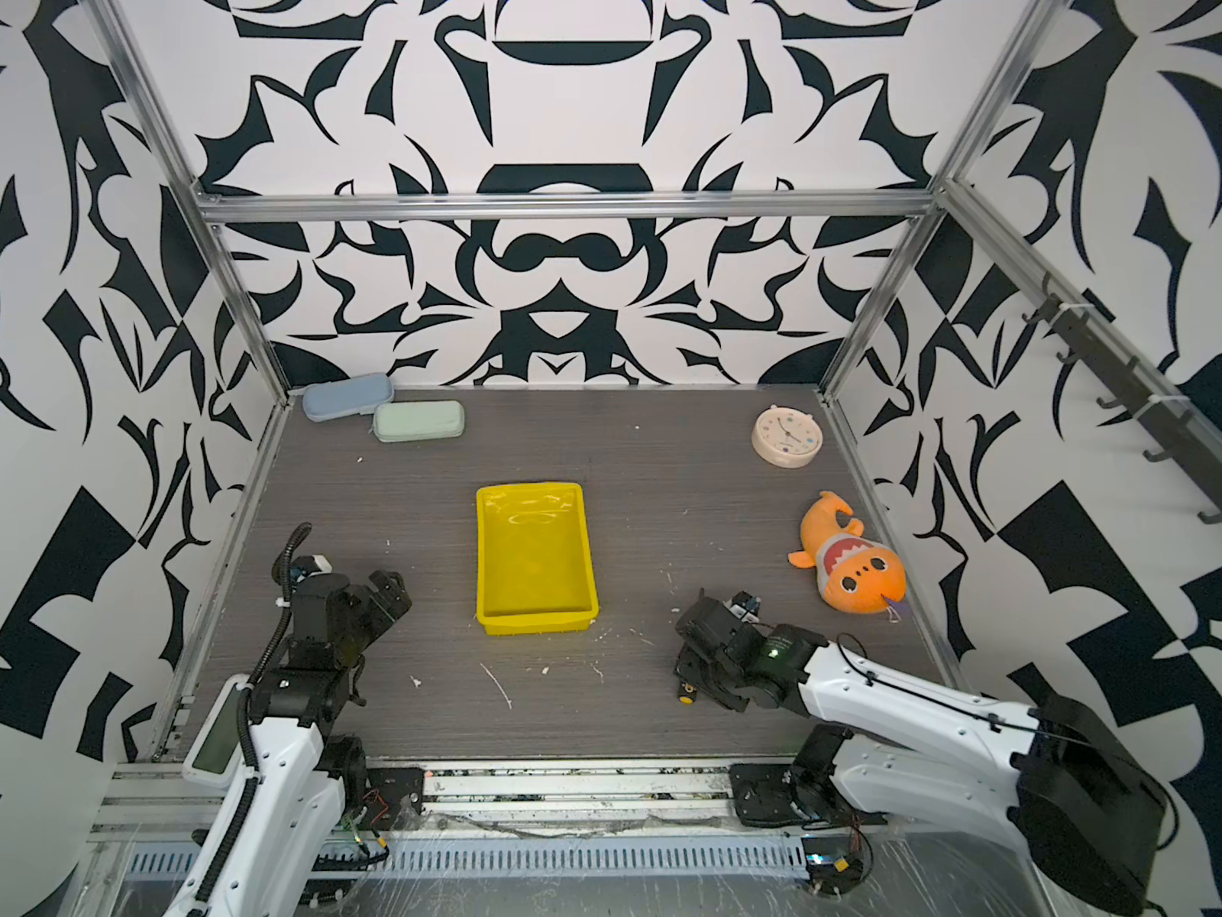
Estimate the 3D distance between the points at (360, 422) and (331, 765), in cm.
67.0
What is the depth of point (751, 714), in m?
0.824
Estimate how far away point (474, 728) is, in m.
0.811
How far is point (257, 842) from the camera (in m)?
0.469
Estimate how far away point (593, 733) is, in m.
0.813
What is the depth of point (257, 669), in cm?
61.8
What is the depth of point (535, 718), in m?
0.825
